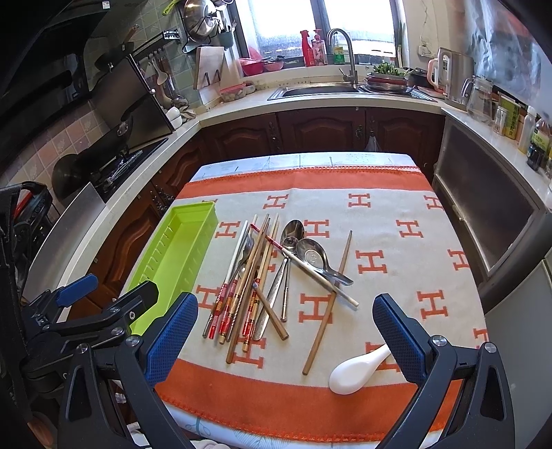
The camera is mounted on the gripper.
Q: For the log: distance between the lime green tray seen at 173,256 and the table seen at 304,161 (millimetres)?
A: 409 mm
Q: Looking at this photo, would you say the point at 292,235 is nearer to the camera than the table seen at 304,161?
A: yes
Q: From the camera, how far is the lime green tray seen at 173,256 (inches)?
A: 15.2 in
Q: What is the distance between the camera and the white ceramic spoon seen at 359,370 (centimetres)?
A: 19.5 cm
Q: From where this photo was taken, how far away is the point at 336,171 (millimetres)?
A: 490 mm
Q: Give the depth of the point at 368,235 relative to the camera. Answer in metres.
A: 0.348 m
